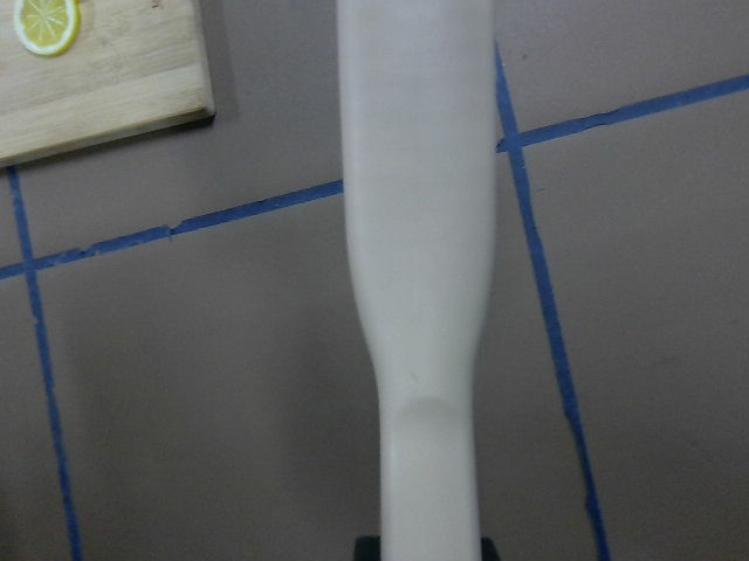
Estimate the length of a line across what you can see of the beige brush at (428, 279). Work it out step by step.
Real size: about 3.5 cm
Edge pixels: (353, 282), (491, 278)
Size in the image = sqrt((491 - 353)^2 + (282 - 278)^2) = 138 px
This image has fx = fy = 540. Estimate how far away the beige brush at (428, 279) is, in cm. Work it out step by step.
Depth = focal length * real size / size in the image = 540 * 3.5 / 138 = 13.7 cm
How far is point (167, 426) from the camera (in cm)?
42.5
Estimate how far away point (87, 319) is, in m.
0.44
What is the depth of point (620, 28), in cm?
37.6
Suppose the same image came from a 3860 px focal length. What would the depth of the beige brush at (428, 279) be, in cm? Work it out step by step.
Depth = focal length * real size / size in the image = 3860 * 3.5 / 138 = 97.9 cm
